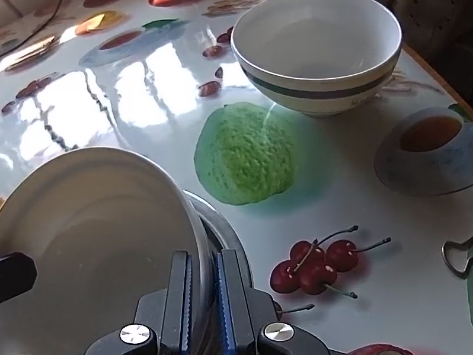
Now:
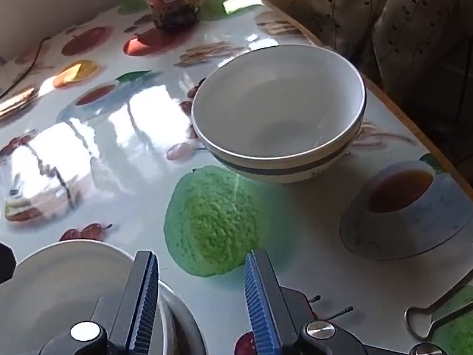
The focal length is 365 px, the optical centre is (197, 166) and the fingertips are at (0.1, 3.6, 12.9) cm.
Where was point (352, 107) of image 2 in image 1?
[389, 43]
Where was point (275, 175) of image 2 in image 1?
[315, 99]
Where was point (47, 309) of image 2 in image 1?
[63, 229]
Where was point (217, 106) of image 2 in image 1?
[255, 39]
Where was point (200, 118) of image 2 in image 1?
[239, 46]
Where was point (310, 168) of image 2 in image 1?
[350, 95]
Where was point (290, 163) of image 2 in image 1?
[331, 86]
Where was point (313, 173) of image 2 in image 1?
[352, 103]
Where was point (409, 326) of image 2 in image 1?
[446, 260]
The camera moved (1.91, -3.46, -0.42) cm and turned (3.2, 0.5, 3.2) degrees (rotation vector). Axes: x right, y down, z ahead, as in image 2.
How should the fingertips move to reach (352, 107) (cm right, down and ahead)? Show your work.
Same point in image 1: (389, 43)
Lens distortion: too large to triangulate
Estimated depth ≈ 21.0 cm
Right of the camera ≈ 9.6 cm
Down from the camera ≈ -3.7 cm
From the fingertips = (right, down, depth) - fingertips = (9.6, -3.7, 21.0) - (0.1, 3.6, 12.9) = (9.5, -7.3, 8.1) cm
If I closed now, would that point be between the fingertips? no
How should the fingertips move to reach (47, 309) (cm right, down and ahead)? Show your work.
Same point in image 1: (63, 229)
Lens distortion: too large to triangulate
Estimated depth ≈ 16.8 cm
Right of the camera ≈ -7.8 cm
Down from the camera ≈ 7.4 cm
From the fingertips = (right, down, depth) - fingertips = (-7.8, 7.4, 16.8) - (0.1, 3.6, 12.9) = (-7.9, 3.8, 3.9) cm
If I closed now, would that point be between the fingertips? no
